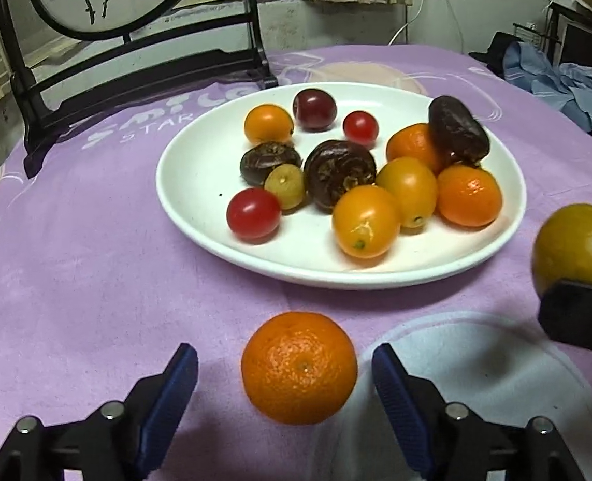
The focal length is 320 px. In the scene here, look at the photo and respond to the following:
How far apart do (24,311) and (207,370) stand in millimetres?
142

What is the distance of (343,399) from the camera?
0.103 metres

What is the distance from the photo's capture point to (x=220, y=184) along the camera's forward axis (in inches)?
8.66

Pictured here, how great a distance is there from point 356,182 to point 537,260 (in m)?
0.115

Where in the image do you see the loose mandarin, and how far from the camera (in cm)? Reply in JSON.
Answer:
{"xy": [300, 366], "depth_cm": 10.1}

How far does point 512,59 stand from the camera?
784mm

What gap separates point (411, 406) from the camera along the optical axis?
0.077 metres

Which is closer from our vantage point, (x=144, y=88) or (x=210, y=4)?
(x=144, y=88)

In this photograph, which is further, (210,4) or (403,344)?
(210,4)

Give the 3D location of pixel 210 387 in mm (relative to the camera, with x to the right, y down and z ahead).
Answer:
(-37, 63, 124)

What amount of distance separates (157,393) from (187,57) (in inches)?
16.76

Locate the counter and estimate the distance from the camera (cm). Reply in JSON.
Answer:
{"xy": [51, 272], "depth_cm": 17.4}

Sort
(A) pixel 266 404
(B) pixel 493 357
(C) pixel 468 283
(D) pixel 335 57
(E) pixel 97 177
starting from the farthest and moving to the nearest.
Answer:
(D) pixel 335 57
(E) pixel 97 177
(C) pixel 468 283
(B) pixel 493 357
(A) pixel 266 404

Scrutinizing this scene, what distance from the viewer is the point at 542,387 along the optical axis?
0.109 meters

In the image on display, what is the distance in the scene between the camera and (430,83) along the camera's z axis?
0.366 metres

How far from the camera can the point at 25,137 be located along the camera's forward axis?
0.979ft

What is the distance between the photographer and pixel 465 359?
12.6 centimetres

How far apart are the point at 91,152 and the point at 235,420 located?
1.077ft

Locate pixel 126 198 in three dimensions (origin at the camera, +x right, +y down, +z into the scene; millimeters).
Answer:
(-134, -36, 228)
